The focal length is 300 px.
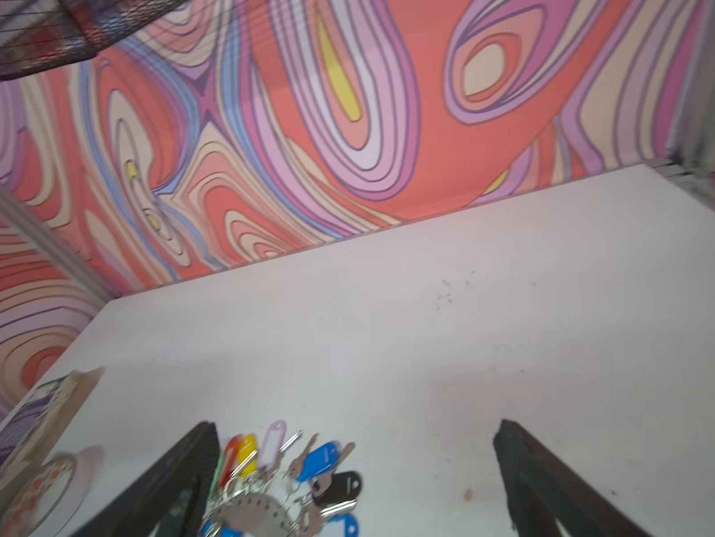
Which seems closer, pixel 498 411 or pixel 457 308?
pixel 498 411

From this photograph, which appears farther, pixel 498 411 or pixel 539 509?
pixel 498 411

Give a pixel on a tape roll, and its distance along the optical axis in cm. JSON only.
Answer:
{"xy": [43, 492], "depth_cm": 37.0}

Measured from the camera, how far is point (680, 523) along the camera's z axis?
197 mm

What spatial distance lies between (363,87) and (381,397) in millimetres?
408

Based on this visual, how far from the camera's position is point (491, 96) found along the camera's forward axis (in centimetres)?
44.1

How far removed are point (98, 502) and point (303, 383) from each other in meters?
0.269

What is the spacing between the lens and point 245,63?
17.78 inches

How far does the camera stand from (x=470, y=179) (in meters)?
0.518

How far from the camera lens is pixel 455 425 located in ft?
0.922

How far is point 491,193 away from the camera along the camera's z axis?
0.528 meters

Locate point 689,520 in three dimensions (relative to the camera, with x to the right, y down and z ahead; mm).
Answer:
(213, 151, 197)

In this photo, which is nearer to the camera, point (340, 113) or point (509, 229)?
point (509, 229)

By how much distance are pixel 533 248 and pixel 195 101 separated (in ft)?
1.838

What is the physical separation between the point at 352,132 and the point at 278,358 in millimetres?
351

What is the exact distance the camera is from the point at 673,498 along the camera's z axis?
0.205m

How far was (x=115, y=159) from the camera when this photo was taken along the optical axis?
0.568m

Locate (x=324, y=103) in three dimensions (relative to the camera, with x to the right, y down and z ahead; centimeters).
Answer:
(-5.3, -24.5, 47.4)
